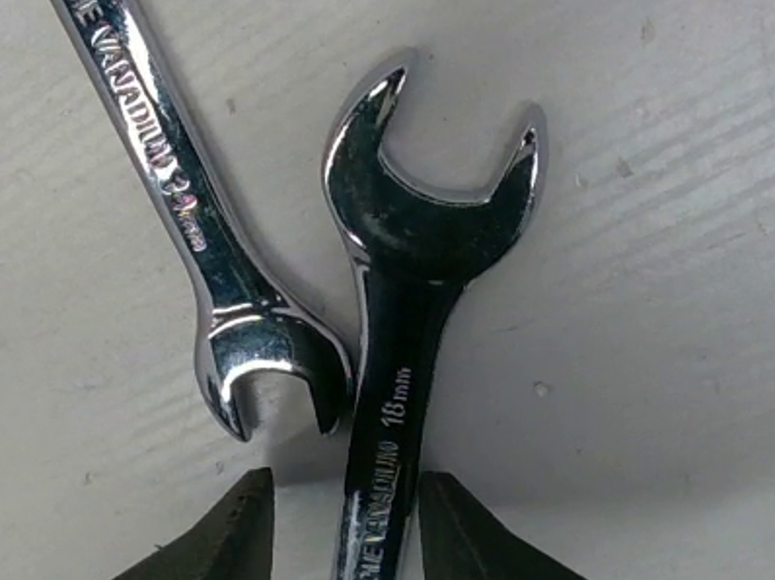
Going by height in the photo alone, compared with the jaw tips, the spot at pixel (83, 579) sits lower.
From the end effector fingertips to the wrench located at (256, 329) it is 4 centimeters.
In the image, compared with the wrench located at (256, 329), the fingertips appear lower.
